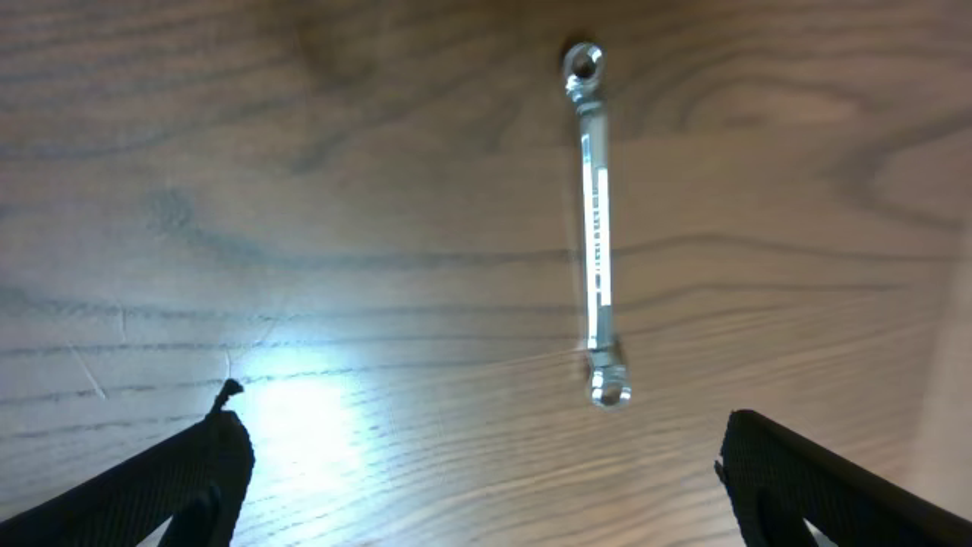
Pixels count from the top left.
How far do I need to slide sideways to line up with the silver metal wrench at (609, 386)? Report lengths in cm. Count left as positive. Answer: -6.1
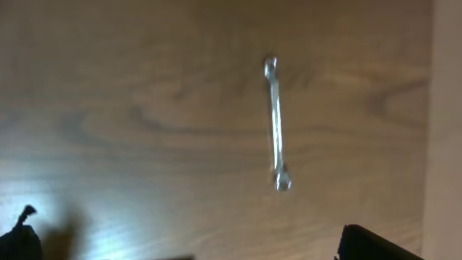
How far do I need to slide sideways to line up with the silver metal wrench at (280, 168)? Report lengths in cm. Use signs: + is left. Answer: -11.6
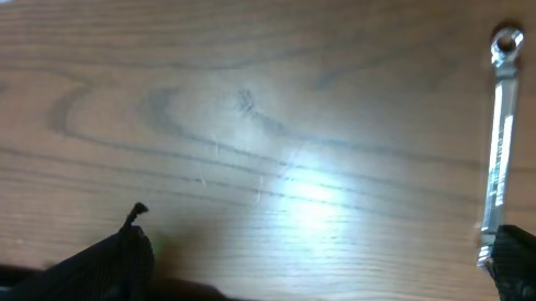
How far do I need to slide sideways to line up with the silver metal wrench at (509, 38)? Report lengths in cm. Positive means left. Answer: -10.7
